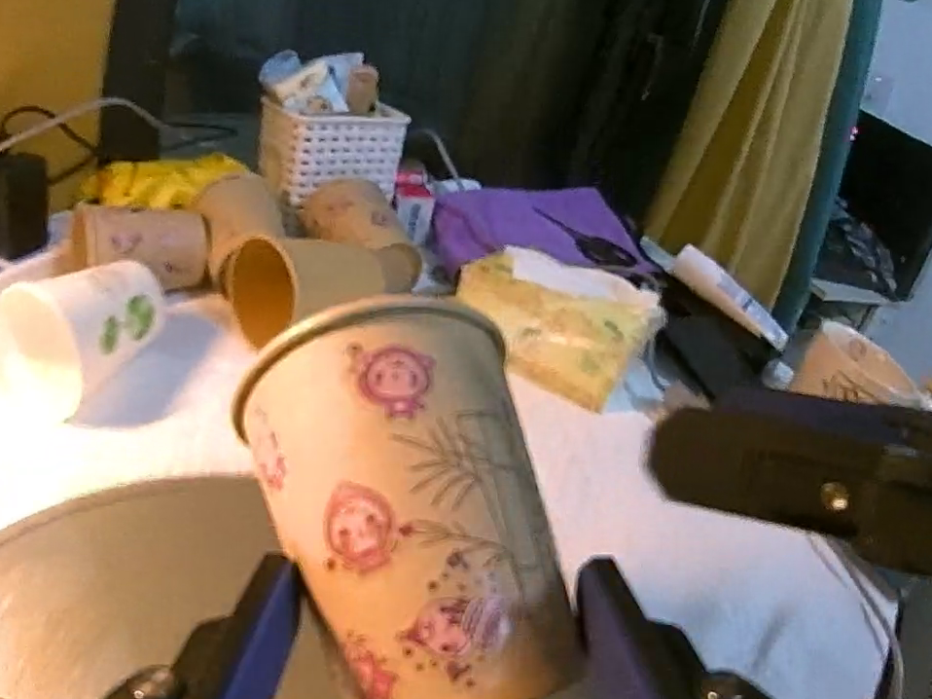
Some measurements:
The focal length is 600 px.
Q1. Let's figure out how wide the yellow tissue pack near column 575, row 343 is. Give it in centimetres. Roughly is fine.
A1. 8 cm.

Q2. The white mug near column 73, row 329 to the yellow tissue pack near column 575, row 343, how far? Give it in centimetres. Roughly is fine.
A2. 29 cm.

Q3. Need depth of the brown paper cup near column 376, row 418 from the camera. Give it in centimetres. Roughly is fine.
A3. 11 cm.

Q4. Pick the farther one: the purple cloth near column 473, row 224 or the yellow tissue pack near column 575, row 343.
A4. The purple cloth.

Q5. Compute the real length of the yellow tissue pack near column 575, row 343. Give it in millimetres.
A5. 126 mm.

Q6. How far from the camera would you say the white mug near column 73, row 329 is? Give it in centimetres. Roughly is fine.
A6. 25 cm.

